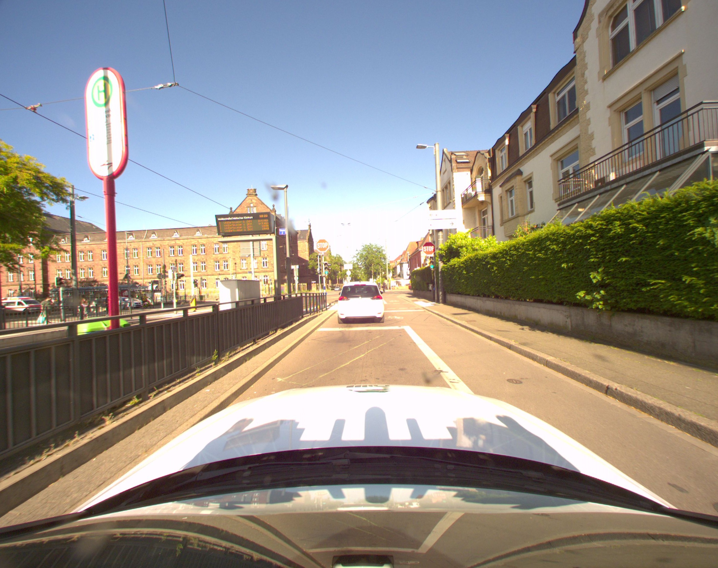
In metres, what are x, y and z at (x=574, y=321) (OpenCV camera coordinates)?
(4.88, 0.89, 6.24)

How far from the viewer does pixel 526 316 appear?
26.7ft

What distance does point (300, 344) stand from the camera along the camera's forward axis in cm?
697

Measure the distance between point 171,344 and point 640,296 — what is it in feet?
24.0

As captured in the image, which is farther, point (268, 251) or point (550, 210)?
point (268, 251)

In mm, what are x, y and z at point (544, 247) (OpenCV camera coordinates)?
(4663, -892, 6942)

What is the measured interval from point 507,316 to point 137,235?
76623 millimetres

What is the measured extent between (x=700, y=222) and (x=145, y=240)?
7737 centimetres

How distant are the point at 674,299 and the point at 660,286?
260mm

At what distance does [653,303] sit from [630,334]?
2.54ft

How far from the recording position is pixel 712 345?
372 cm

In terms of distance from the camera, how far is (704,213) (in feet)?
11.9

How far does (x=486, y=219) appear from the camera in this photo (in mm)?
22150

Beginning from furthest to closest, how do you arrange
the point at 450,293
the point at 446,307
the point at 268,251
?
the point at 268,251 → the point at 450,293 → the point at 446,307

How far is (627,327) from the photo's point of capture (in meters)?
4.95

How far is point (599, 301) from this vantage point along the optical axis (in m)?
5.18

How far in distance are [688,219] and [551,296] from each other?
10.9 feet

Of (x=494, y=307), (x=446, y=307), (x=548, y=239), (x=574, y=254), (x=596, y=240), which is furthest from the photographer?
(x=446, y=307)

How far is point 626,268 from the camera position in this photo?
4827 mm

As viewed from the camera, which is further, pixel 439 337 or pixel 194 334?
pixel 439 337

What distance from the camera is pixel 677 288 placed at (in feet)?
13.2

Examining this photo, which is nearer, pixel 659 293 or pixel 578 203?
pixel 659 293

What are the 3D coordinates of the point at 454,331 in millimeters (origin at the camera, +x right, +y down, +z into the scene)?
(2770, 1475, 8267)
